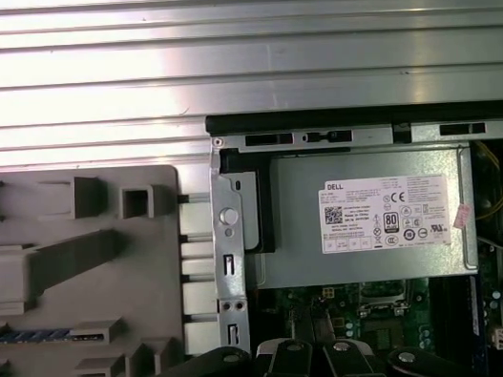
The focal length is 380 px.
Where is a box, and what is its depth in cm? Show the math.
Pixel: (365, 224)
Endpoints: (274, 222), (457, 208)
Size in pixels = sqrt((457 - 274)^2 + (222 - 208)^2) = 184 px
Physical size ≈ 10.9 cm
Distance from the camera = focal length * physical size / size in pixels = 380 * 10.9 / 184 = 22.5 cm
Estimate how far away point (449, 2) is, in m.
0.393
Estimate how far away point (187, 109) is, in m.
0.382
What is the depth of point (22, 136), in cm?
37.9
